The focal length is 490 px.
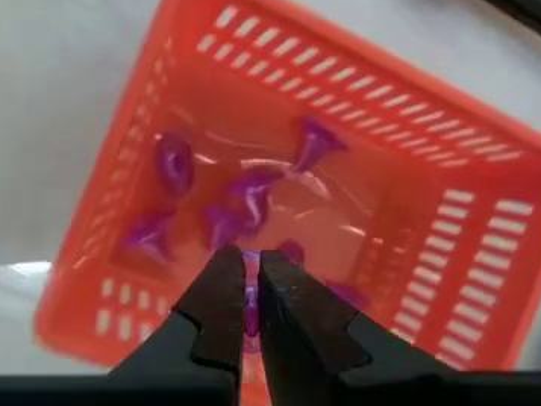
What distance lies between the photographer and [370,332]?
7.2 cm

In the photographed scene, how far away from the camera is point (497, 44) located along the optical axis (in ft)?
0.761

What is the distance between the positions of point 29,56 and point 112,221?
67 mm

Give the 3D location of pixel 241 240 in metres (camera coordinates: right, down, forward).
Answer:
(-0.012, 0.015, 0.198)

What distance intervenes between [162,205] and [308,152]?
0.204 feet

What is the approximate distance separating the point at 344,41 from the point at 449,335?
11.9 cm

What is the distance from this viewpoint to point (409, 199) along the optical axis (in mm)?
221

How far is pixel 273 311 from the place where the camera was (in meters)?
0.089

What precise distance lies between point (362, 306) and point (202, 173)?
0.299 feet

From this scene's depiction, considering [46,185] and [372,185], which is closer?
[46,185]

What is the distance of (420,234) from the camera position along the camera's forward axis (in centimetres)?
22.1

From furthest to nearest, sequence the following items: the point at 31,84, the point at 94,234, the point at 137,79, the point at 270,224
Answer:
the point at 270,224, the point at 31,84, the point at 94,234, the point at 137,79

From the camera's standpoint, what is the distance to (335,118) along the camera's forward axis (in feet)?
0.656

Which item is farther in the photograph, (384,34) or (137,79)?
(384,34)

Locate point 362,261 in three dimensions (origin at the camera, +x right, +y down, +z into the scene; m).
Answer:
(0.039, 0.025, 0.217)

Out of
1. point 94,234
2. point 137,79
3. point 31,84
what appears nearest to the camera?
point 137,79

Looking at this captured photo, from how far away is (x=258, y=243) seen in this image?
7.90 inches

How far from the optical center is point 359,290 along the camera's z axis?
21.8 centimetres

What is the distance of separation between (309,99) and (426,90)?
48 mm

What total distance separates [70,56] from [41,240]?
0.069 metres

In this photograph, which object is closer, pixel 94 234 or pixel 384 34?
pixel 94 234

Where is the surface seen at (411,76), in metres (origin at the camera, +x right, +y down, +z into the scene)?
(0.042, -0.038, 0.153)

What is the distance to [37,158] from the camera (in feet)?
0.568
